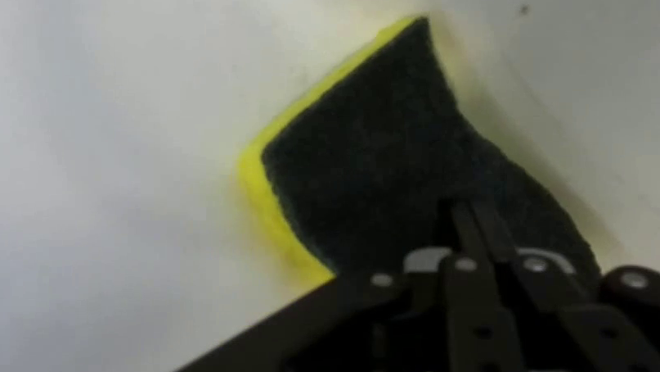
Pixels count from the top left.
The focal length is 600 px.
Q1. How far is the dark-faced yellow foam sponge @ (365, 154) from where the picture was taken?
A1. Around 18.8 centimetres.

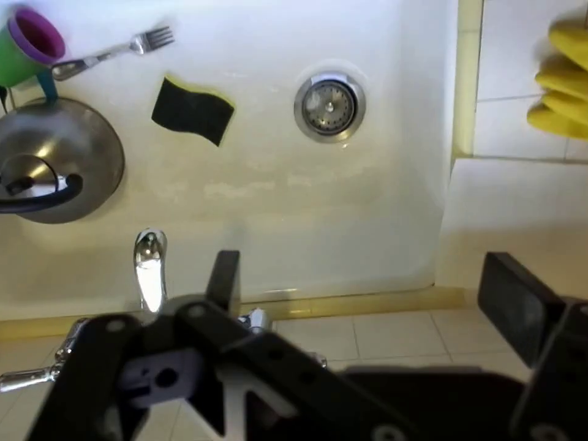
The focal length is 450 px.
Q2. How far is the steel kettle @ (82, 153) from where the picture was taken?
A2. Around 63.8 centimetres.

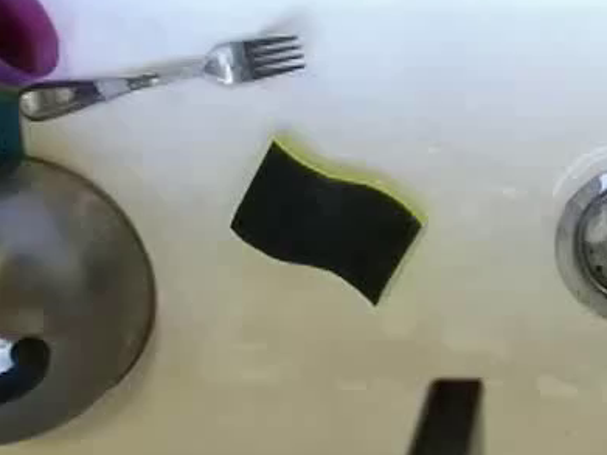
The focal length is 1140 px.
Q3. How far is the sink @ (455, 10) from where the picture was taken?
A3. Around 75.8 centimetres.

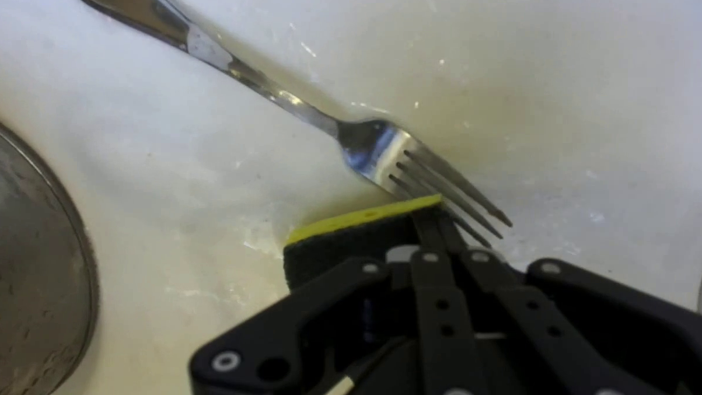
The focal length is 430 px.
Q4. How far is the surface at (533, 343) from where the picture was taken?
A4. Around 8.5 centimetres.

